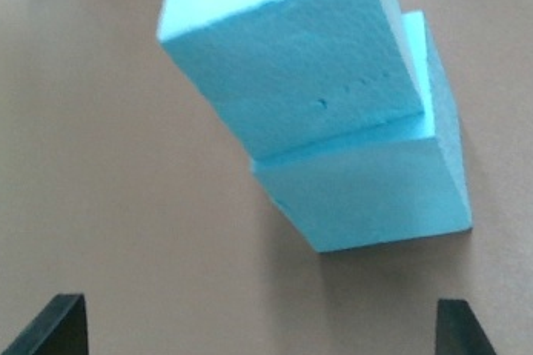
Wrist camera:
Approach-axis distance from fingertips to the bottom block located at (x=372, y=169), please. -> approx. 33 mm
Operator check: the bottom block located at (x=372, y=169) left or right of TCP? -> right
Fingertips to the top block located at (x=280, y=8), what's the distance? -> approx. 83 mm
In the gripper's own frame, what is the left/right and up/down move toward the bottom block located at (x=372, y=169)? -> right: 33 mm / up: 32 mm
